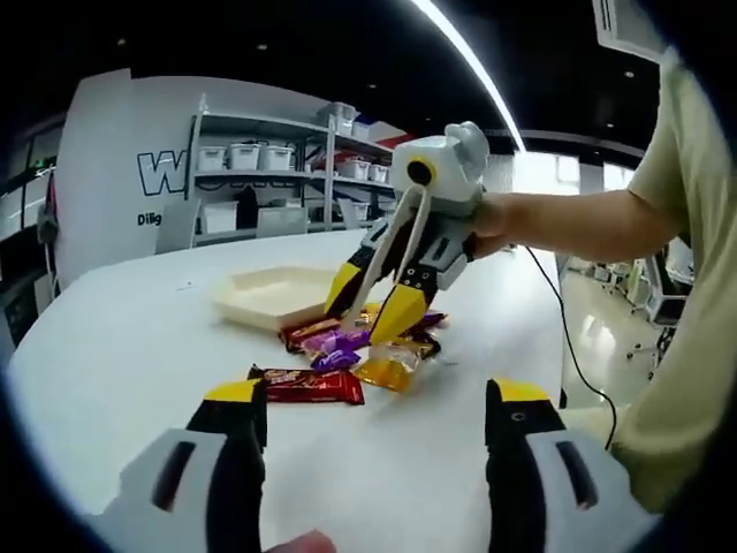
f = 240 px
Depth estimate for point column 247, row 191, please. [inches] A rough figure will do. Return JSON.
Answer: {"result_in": 89}
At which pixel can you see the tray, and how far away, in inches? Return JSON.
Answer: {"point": [271, 294], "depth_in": 15}
